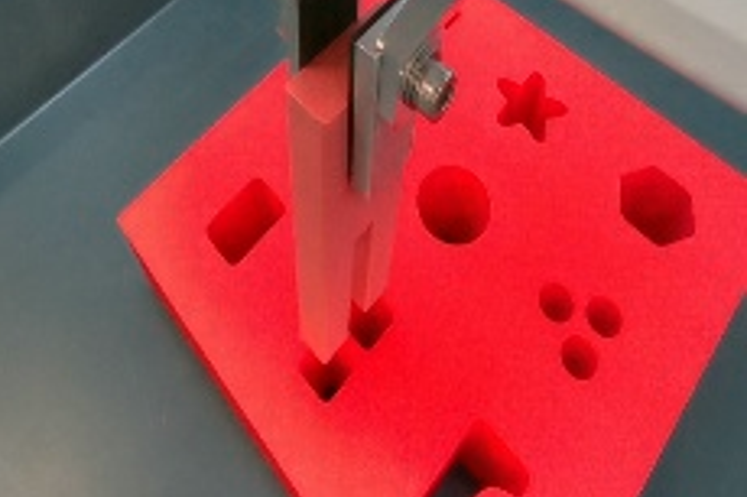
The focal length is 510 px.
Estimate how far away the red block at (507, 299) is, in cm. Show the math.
True size ≈ 23.7 cm
Edge pixels: (271, 457), (717, 160)
Size in the image = √((717 − 271)² + (457 − 160)²) = 536 px
Depth = focal length × true size ÷ size in the image = 510 × 23.7 ÷ 536 = 22.6 cm
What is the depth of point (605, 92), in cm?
26.6
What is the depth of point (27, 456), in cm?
25.5
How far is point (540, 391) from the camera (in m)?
0.20
